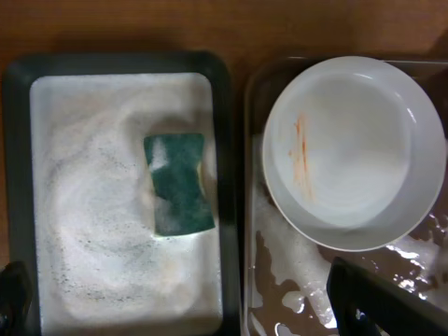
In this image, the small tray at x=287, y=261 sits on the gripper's right.
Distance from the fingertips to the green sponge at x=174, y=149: 17.4 centimeters.
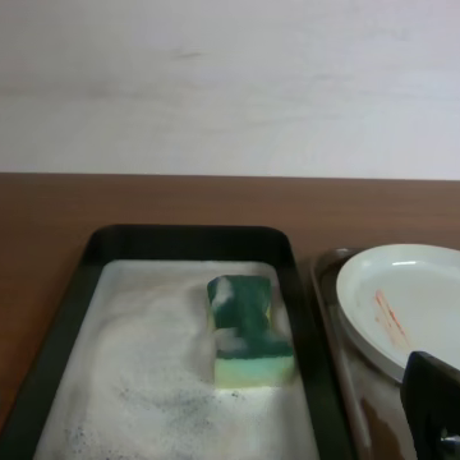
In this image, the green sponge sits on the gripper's right.
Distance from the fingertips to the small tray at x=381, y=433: 22.6 centimeters.
